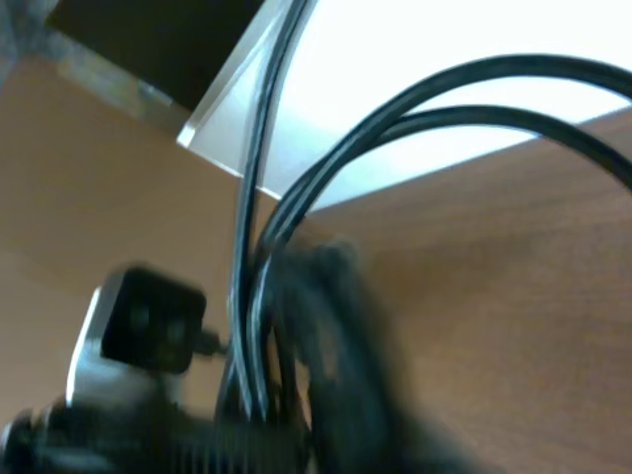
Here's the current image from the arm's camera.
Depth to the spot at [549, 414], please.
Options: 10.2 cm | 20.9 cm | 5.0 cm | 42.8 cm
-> 42.8 cm
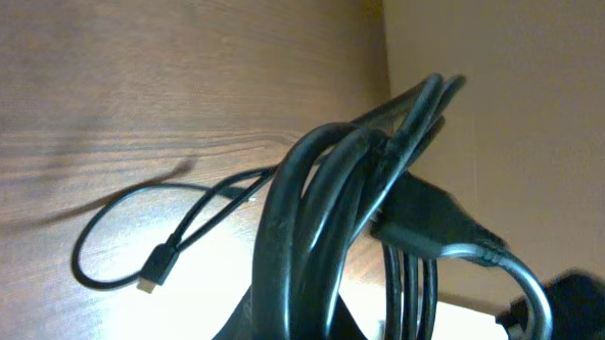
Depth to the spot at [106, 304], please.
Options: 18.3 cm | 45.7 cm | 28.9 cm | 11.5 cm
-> 28.9 cm
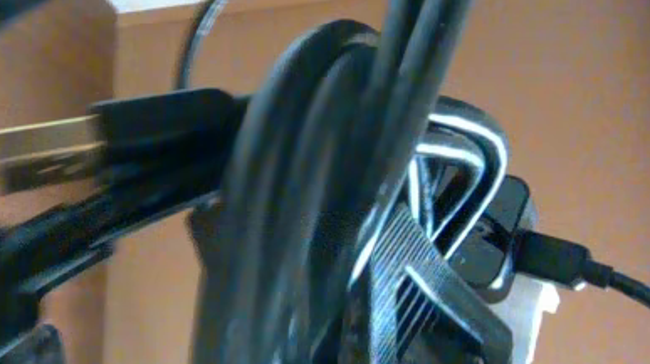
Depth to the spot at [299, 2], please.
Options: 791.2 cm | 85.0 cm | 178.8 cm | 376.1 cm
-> 85.0 cm
